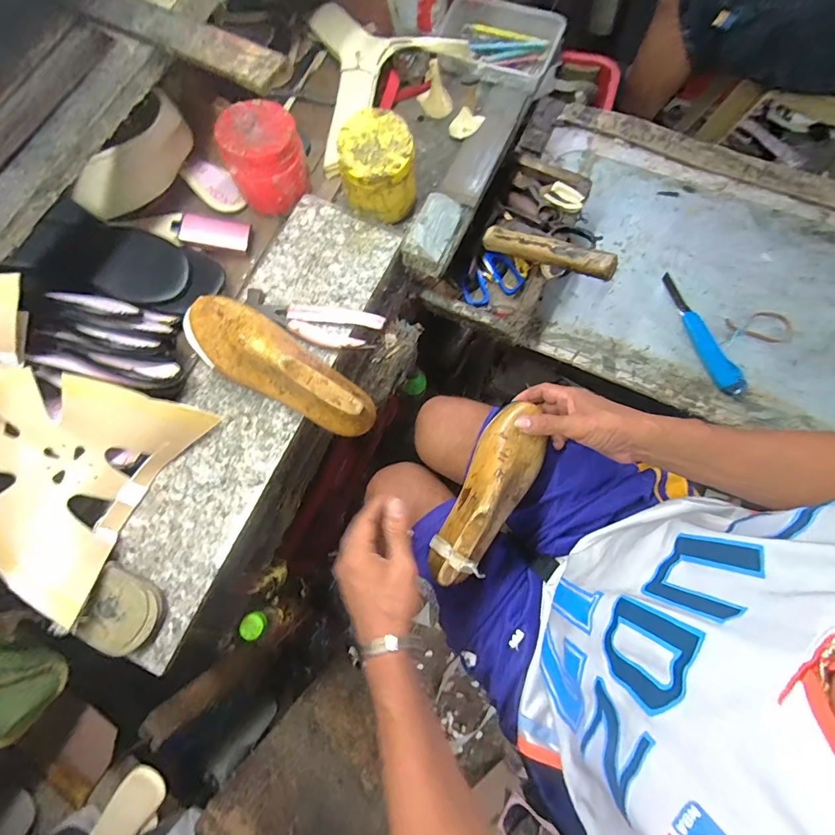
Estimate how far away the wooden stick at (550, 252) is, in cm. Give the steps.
Edges: (482, 236), (617, 268)
Physical span ≈ 19.9 cm
Span in pixels = √((617 - 482)² + (268 - 236)²) = 139 px
Focal length ≈ 430 px
Depth = focal length × physical span / span in pixels = 430 × 19.9 / 139 = 61.6 cm
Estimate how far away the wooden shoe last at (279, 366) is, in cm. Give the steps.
Edges: (189, 307), (371, 429)
Physical span ≈ 23.9 cm
Span in pixels = √((371 - 189)² + (429 - 307)²) = 219 px
Depth = focal length × physical span / span in pixels = 430 × 23.9 / 219 = 46.9 cm
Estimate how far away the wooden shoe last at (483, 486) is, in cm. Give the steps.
Edges: (534, 404), (443, 587)
Physical span ≈ 23.6 cm
Span in pixels = √((534 - 443)² + (587 - 404)²) = 204 px
Depth = focal length × physical span / span in pixels = 430 × 23.6 / 204 = 49.7 cm
